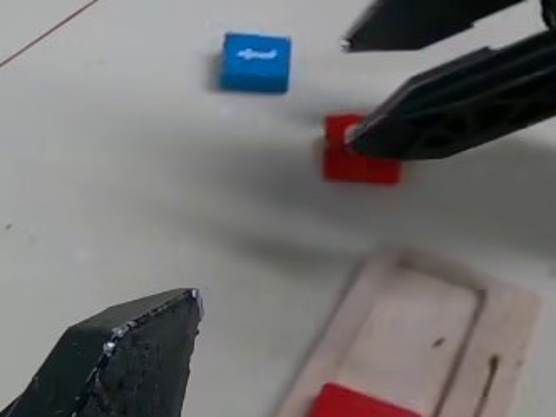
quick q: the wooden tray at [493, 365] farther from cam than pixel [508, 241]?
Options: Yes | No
No
